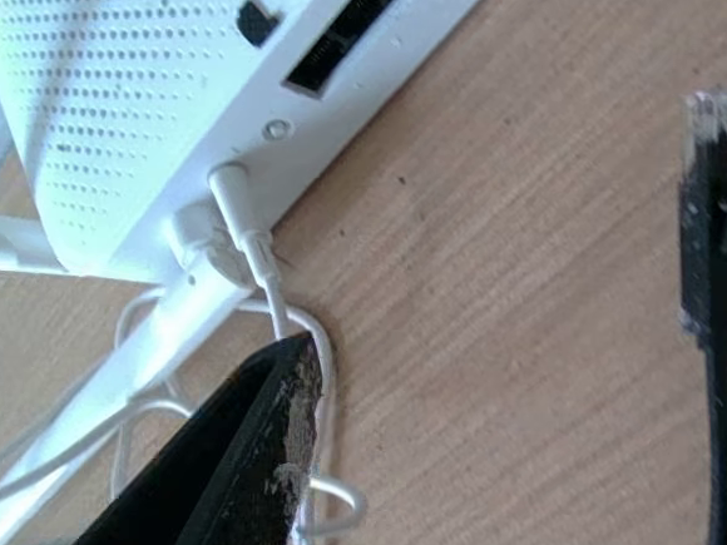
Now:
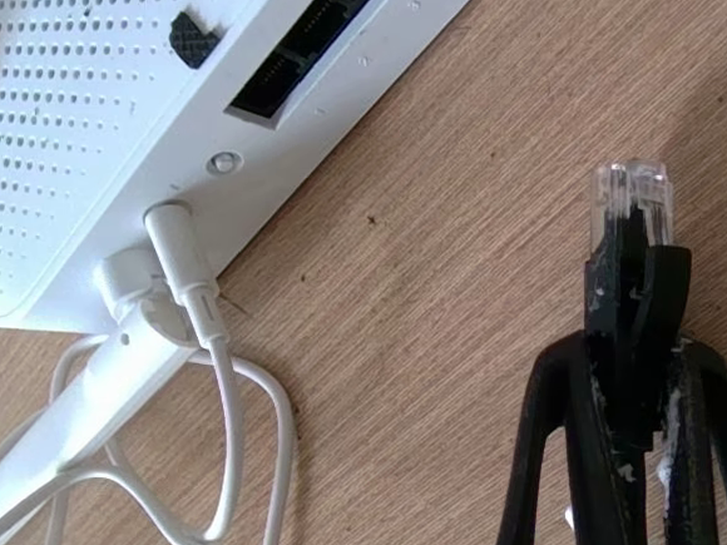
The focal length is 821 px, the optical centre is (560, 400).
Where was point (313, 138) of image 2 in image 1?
[353, 110]
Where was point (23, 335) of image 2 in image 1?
[92, 289]
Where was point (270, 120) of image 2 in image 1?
[317, 93]
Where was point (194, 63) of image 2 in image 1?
[258, 43]
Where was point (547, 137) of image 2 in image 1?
[551, 105]
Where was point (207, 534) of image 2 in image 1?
hidden
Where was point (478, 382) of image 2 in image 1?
[492, 315]
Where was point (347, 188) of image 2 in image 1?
[381, 153]
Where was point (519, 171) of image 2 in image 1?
[528, 134]
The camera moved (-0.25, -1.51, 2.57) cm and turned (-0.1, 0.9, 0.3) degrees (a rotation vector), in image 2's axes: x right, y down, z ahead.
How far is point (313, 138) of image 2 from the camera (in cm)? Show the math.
Match in image 1: (353, 110)
Lens distortion: small
With the camera's turn undone = (353, 110) rotated by (0.1, -0.9, -0.3) degrees = (338, 108)
Parallax in y = 108 - 138 = -30 px
Pixels from centre = 108 - 400 = -292 px
Depth = (focal length * move down - pixels from centre * move ahead) / parallax = (821 * (-1.51) - (-292) * 2.57) / (-30) = (-1239.71 - (-750.44)) / (-30) = -489.27 / (-30) = 16.3 cm
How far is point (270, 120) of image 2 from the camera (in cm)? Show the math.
Match in image 1: (317, 93)
Lens distortion: small
With the camera's turn undone = (317, 93) rotated by (0.1, -0.9, -0.3) degrees = (301, 91)
Parallax in x = 301 - 270 = 31 px
Pixels from centre = 301 - 560 = -259 px
Depth = (focal length * move right - pixels from centre * move ahead) / parallax = (821 * (-0.25) - (-259) * 2.57) / 31 = (-205.25 - (-665.63)) / 31 = 460.38 / 31 = 14.9 cm
